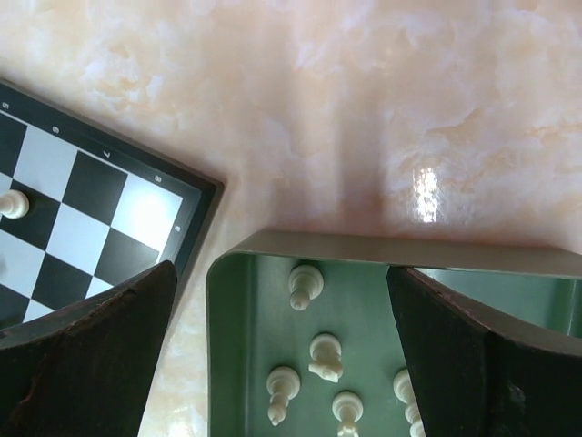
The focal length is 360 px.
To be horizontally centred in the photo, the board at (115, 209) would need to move right.
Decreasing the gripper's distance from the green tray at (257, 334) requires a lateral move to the left.
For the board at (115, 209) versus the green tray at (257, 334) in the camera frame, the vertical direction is up.
